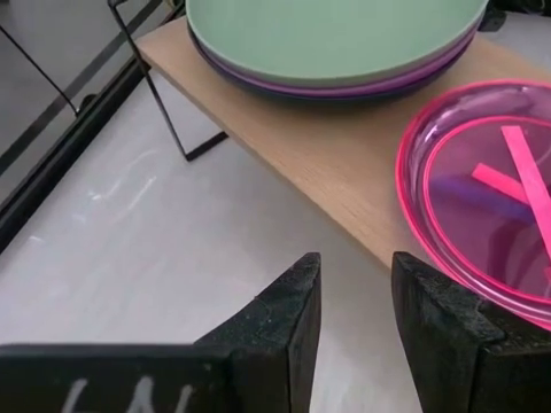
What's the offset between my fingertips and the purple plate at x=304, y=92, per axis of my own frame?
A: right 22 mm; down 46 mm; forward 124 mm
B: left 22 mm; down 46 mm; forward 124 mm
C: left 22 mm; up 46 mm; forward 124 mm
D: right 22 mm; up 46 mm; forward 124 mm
C
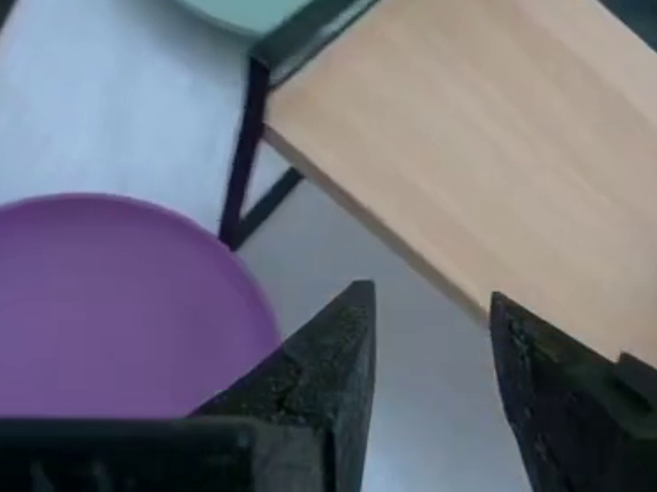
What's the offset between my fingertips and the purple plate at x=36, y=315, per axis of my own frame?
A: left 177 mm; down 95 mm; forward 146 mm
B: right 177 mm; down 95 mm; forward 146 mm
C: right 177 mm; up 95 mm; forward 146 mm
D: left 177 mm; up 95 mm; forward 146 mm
A
